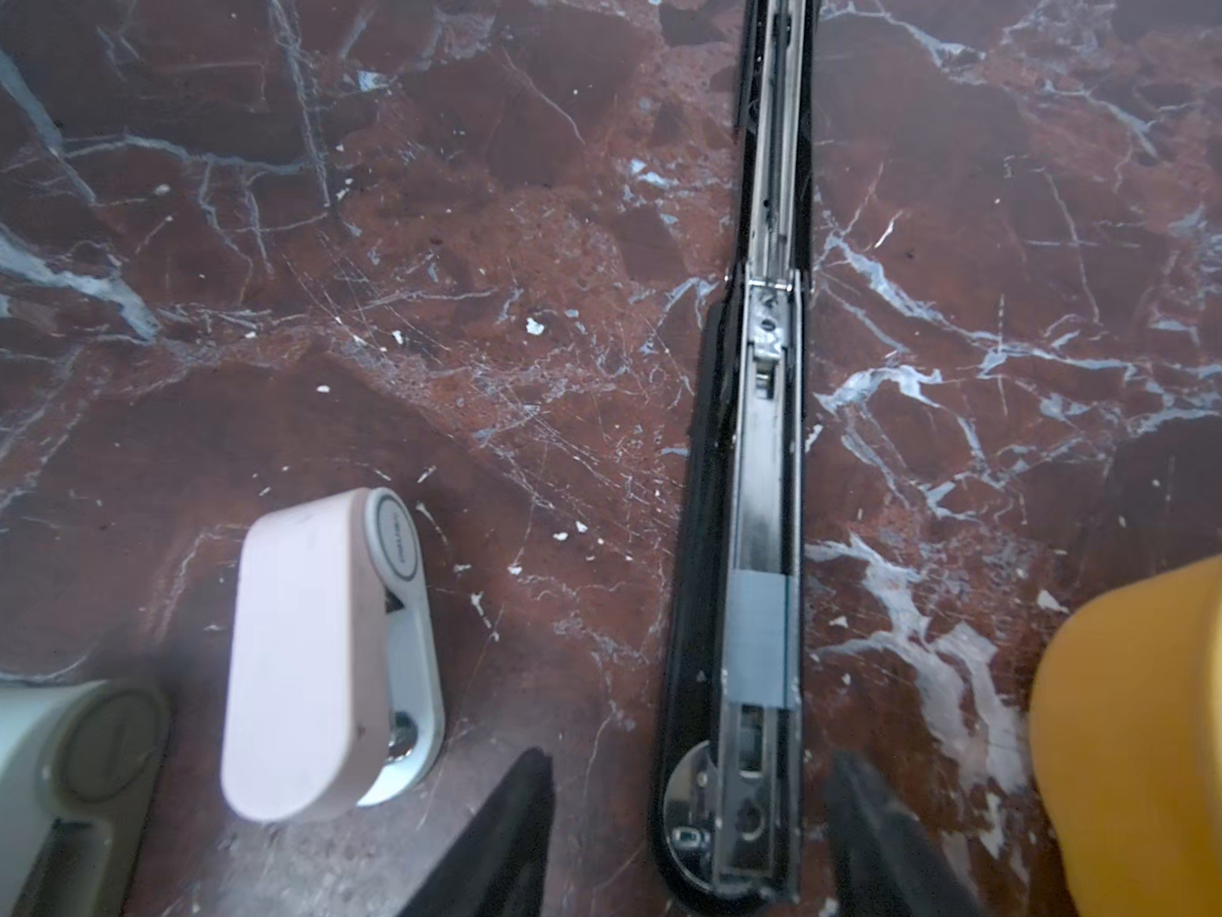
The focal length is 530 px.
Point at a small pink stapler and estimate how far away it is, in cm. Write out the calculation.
Position in the image: (335, 698)
Edge pixels: (299, 506), (341, 811)
Span in the image = √((341 - 299)² + (811 - 506)²) = 308 px
True span ≈ 5.9 cm
Distance = focal length × true span / span in the image = 530 × 5.9 / 308 = 10.2 cm
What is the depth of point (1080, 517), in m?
0.159
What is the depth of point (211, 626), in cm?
13.7
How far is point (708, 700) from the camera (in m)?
0.128
